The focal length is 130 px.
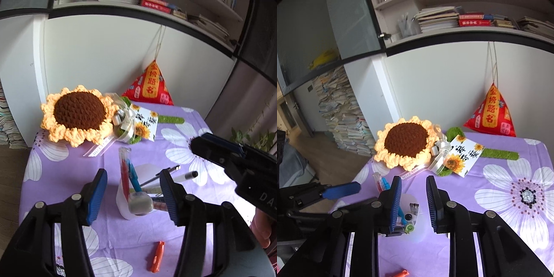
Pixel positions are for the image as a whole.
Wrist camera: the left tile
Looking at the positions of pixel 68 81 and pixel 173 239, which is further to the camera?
pixel 68 81

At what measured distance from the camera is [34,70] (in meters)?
0.36

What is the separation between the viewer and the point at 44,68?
0.42 meters

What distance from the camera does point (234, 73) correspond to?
651 mm

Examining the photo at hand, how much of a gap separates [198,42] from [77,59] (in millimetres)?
589

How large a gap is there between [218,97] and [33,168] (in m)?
1.07

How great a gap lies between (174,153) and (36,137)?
0.38m

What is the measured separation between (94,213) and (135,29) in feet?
1.98

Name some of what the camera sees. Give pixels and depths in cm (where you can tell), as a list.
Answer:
- crocheted sunflower [79,115]: 26.2 cm
- slim metal pen [152,180]
- white marker [185,175]: 14.3 cm
- translucent white pen holder [125,204]
- purple flowered tablecloth [66,170]: 24.1 cm
- card [147,126]: 35.1 cm

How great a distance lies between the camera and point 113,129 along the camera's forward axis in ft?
1.08

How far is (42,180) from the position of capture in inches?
8.18

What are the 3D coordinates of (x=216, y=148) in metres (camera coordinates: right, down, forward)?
(0.073, 0.010, 0.107)

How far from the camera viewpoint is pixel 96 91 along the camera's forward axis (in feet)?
1.19

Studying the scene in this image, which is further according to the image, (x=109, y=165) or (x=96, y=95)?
(x=96, y=95)

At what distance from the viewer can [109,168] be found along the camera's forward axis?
271 mm

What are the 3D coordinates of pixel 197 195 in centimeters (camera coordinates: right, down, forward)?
(14.2, 13.6, 27.1)

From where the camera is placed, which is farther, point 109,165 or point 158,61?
point 158,61

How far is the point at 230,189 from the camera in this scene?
297mm
